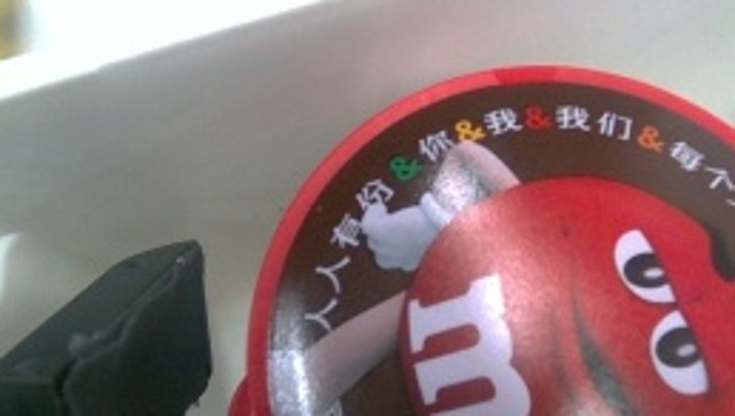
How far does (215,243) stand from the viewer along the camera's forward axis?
0.09m

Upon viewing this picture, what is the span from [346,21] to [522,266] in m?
0.04

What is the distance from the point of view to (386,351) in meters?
0.06

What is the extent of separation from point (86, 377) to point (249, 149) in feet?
0.12

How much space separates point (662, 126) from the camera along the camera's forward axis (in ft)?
0.23

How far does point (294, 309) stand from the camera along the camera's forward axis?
6.5 centimetres

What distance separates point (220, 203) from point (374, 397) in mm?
38

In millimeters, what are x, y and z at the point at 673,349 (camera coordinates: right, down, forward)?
(32, 15, 61)

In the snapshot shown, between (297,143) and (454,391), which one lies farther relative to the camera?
(297,143)

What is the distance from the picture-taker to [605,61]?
10.2cm

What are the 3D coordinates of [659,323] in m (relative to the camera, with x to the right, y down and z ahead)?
(0.030, 0.012, 0.062)

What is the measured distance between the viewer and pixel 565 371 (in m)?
0.06

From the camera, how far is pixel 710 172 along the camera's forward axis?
6.7 centimetres

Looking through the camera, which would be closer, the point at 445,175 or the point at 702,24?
the point at 445,175

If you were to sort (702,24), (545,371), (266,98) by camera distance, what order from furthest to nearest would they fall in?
1. (702,24)
2. (266,98)
3. (545,371)

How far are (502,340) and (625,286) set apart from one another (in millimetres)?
14

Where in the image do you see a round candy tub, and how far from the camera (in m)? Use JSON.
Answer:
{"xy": [568, 337], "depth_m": 0.062}

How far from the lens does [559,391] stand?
0.06 metres
